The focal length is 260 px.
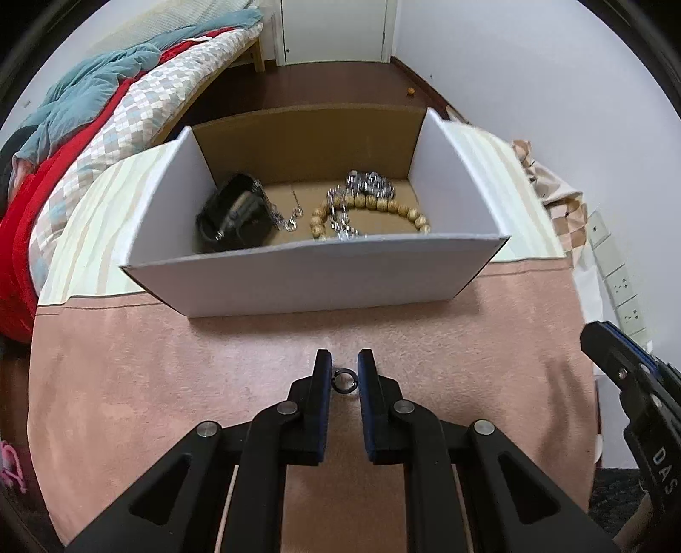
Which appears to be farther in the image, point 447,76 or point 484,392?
point 447,76

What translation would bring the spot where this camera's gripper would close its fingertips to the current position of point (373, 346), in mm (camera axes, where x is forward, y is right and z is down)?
(17, 18, -1)

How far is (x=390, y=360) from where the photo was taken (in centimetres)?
14.4

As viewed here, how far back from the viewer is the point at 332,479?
114mm

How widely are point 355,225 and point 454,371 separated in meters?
0.119

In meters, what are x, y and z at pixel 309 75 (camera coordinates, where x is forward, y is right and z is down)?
(1.327, -0.225, -1.444)

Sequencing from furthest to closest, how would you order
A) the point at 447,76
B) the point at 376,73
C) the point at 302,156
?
1. the point at 376,73
2. the point at 447,76
3. the point at 302,156

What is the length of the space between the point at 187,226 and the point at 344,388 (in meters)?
0.142

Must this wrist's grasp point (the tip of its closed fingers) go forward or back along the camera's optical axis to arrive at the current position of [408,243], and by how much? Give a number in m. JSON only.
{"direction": "back", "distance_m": 0.033}

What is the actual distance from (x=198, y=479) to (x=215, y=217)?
0.174 metres

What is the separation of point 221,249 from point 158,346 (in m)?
0.080

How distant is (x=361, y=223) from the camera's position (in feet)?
0.602

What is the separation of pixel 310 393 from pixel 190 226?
138 mm

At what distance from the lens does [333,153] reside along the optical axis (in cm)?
18.0

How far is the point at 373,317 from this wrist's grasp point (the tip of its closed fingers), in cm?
3.5

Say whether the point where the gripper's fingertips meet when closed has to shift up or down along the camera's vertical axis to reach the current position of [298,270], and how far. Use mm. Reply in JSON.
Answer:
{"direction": "up", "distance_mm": 42}

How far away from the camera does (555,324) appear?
15.5 centimetres

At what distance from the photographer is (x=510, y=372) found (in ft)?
0.459

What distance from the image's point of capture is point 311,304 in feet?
0.473

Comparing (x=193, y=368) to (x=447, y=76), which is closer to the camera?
(x=193, y=368)

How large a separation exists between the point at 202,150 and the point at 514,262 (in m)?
0.259

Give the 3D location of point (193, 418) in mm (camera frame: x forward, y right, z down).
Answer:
(123, -89, 78)

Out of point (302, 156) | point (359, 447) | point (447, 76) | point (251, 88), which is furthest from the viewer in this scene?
point (251, 88)

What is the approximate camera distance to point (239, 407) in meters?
0.129

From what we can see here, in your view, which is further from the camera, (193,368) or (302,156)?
(302,156)

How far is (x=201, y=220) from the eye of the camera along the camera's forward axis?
159 mm

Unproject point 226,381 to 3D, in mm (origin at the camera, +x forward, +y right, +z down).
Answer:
(135, -68, 54)
